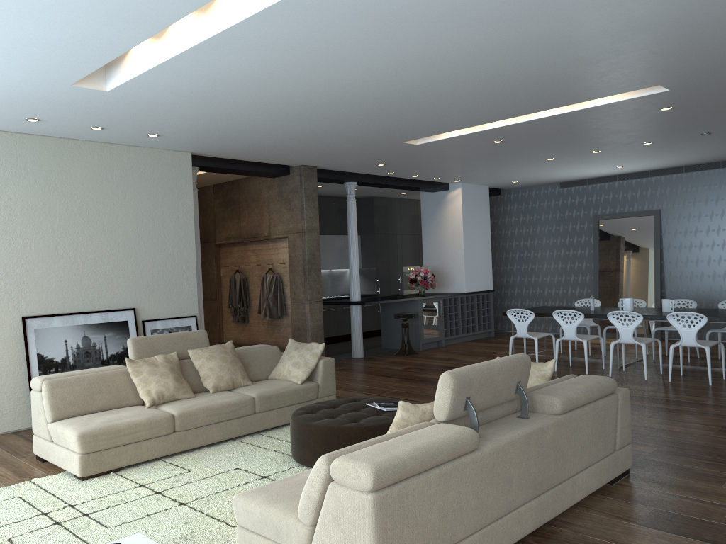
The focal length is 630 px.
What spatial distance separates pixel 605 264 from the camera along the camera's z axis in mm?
11652

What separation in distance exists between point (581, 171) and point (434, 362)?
14.3 ft

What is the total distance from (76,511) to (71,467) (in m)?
0.75

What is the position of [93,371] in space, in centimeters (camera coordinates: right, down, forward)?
(-232, 86, 540)

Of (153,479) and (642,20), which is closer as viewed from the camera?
(642,20)

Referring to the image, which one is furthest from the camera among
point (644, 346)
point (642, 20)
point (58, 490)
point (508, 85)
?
point (644, 346)

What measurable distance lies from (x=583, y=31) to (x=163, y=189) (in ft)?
16.7

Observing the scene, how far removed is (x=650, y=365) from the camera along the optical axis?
336 inches

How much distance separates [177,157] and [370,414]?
14.3ft

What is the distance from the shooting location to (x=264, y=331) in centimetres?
997

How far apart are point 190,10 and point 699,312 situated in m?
7.27

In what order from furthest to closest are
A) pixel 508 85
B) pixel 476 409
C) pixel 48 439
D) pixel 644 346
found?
pixel 644 346 > pixel 508 85 > pixel 48 439 > pixel 476 409

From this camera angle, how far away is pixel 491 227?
13460 millimetres

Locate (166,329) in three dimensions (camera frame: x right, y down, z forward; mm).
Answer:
(-2310, 672, 7408)

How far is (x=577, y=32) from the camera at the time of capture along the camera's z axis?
420 cm

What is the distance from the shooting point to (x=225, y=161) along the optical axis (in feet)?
27.6

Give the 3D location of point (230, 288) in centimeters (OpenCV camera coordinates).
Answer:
(-221, 28, 1045)

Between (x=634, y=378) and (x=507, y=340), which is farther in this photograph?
(x=507, y=340)

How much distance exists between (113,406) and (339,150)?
425 cm

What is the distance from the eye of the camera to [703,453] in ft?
15.3

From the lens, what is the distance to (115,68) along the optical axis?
495 centimetres

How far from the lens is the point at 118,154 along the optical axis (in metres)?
7.08

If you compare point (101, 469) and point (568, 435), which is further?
point (101, 469)
